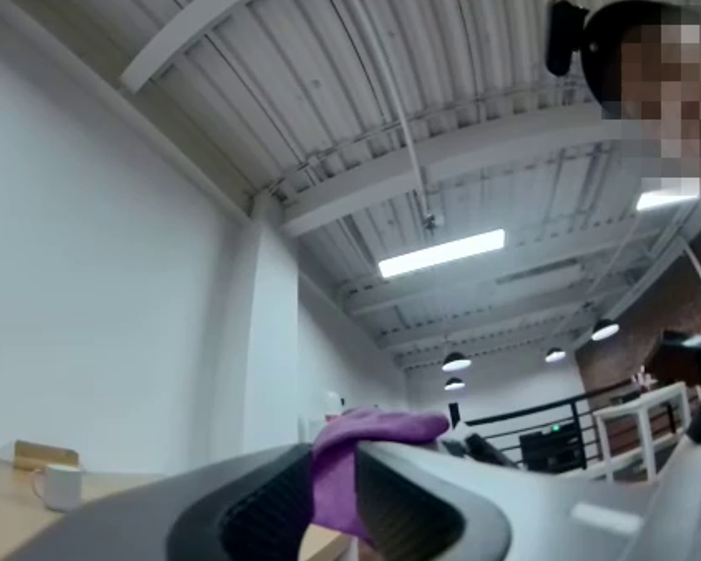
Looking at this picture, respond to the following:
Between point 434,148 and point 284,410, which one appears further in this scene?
point 434,148

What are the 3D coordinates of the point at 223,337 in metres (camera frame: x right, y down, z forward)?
(-0.707, 0.308, 1.246)

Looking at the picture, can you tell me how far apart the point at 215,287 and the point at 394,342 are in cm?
331.0

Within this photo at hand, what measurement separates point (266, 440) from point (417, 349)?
12.462ft

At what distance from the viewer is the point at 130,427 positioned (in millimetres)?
636

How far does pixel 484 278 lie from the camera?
107.09 inches

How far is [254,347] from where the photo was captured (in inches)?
46.77

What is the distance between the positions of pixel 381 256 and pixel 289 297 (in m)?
1.331

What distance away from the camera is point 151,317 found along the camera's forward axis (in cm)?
90.7

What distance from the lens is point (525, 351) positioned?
3956 mm

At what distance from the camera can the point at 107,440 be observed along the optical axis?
531mm

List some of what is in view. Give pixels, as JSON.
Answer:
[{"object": "mug", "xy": [60, 483]}, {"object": "cloth", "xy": [377, 430]}]

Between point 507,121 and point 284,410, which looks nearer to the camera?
point 284,410

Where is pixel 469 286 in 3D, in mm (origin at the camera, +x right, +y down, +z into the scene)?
(1573, 49, 3209)

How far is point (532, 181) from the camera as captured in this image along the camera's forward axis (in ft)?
6.437

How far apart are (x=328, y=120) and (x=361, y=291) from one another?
2110 millimetres

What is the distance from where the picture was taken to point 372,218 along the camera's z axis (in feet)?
7.431

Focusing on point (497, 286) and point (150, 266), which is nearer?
point (150, 266)
